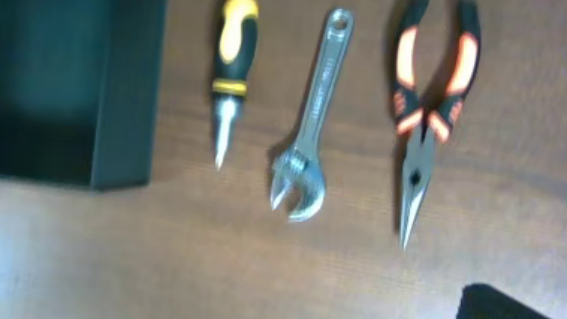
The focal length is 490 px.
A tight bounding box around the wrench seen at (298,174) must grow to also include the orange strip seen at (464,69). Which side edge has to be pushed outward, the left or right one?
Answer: right
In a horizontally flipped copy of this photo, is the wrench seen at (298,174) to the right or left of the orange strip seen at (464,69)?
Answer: right
